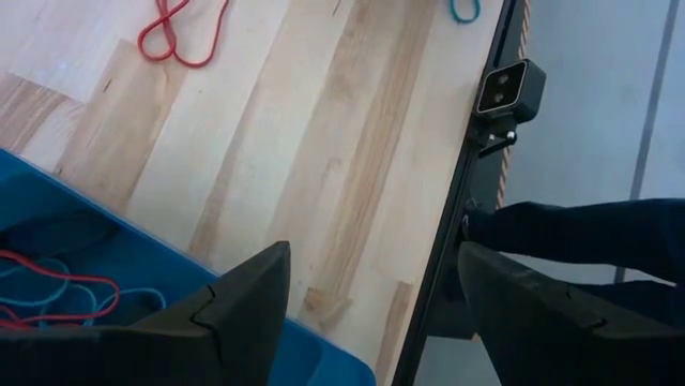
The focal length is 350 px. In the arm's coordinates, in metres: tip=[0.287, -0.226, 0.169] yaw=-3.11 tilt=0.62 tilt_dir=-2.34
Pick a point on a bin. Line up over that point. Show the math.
Bin: pixel (44, 214)
Going straight down, the gripper lands at: (261, 236)
Error right in the image ≈ -0.127 m
Error up in the image ≈ 0.016 m
Image right, in the arm's axes = (cos(yaw), sin(yaw)) = (cos(-3.11), sin(-3.11)) = (-1.000, -0.032)
Image up, in the arm's axes = (-sin(yaw), cos(yaw)) = (0.032, -1.000)
Move = error right × image right + error up × image up = -0.127 × (-1.000, -0.032) + 0.016 × (0.032, -1.000) = (0.128, -0.012) m
Goal = tip + move = (0.287, -0.226) + (0.128, -0.012) = (0.415, -0.238) m
Length of the move = √(0.128² + (-0.012)²) = 0.129 m
Lined up to begin with (within 0.02 m)? 0.129 ≥ 0.02, so no
